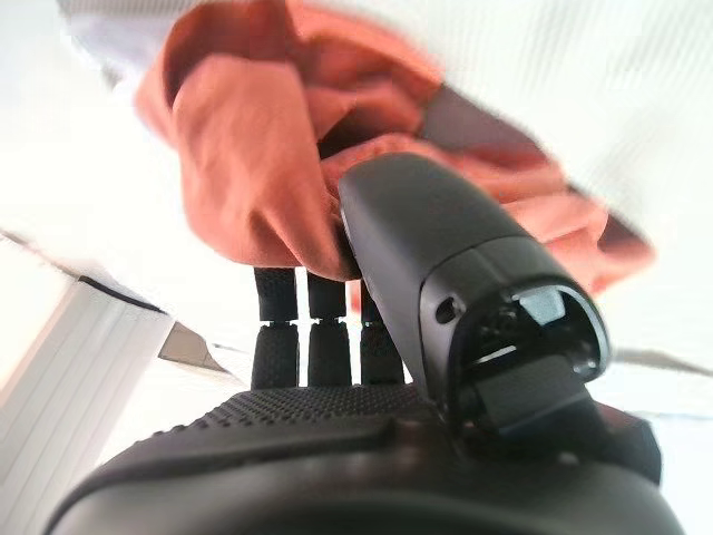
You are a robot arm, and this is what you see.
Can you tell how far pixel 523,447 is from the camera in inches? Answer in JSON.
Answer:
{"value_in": 1.9}
